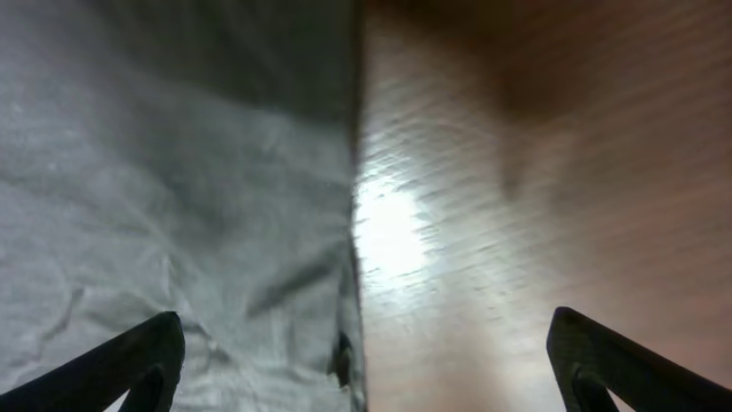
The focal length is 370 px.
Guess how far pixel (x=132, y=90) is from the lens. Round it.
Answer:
The depth of pixel (x=132, y=90) is 11 centimeters.
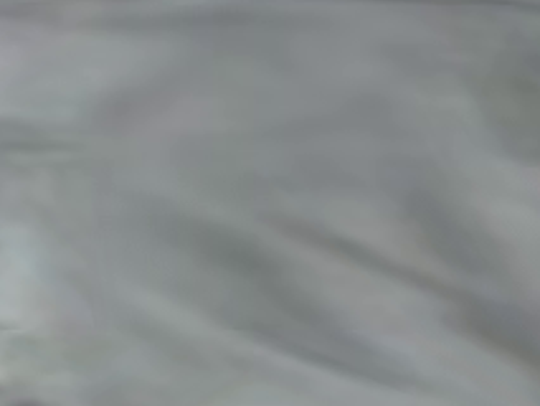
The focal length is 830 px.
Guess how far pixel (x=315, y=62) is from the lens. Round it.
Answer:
The depth of pixel (x=315, y=62) is 25 centimeters.
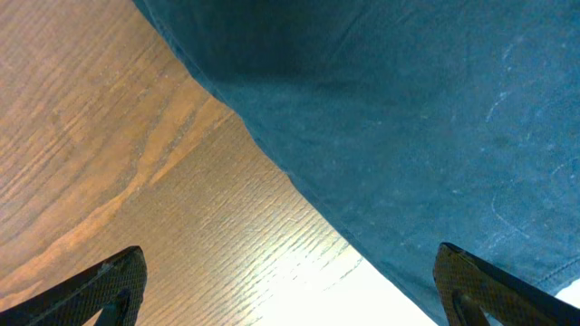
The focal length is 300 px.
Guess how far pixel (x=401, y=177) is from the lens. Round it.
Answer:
The depth of pixel (x=401, y=177) is 23 centimeters.
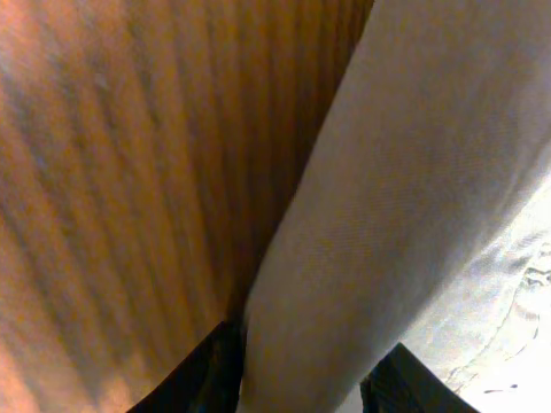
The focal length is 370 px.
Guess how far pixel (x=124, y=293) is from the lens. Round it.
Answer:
The depth of pixel (x=124, y=293) is 8 centimeters.
